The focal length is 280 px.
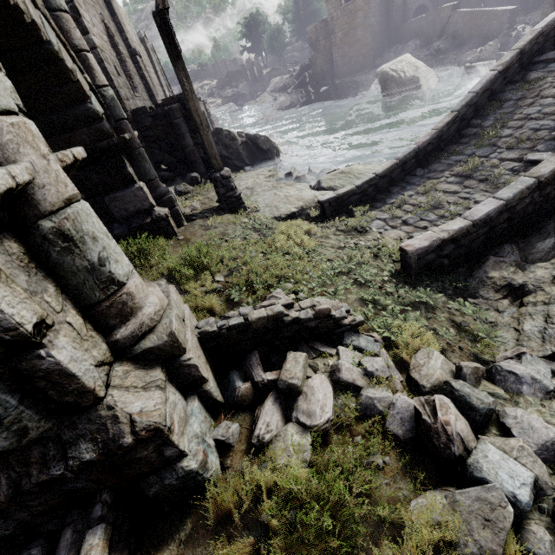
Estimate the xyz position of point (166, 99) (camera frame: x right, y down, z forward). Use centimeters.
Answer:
(-402, -647, 1008)

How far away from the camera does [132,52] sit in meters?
16.1

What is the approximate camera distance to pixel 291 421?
2.97m

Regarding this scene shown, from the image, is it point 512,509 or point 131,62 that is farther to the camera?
point 131,62

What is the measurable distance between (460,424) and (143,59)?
2829 centimetres

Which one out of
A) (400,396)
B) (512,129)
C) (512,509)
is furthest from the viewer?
(512,129)

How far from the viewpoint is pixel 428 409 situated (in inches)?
106

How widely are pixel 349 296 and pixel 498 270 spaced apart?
2.88 metres

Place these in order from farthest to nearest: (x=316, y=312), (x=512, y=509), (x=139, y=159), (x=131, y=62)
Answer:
1. (x=131, y=62)
2. (x=139, y=159)
3. (x=316, y=312)
4. (x=512, y=509)

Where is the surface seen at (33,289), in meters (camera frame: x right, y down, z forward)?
(-1.61, 0.08, 1.83)

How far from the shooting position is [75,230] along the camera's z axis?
2105mm

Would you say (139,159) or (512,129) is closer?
(139,159)

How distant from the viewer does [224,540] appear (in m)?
2.14

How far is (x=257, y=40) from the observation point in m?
75.4

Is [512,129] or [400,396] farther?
[512,129]

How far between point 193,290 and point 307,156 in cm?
1474

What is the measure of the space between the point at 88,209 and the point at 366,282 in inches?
170

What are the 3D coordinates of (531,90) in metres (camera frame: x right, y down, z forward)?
(6.83, -5.03, 7.48)

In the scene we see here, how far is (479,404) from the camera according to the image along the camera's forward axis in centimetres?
282

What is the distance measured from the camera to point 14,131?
1.80m

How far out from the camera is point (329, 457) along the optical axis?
253 centimetres

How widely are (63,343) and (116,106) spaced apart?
645cm

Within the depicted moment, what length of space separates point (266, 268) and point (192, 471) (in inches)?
146
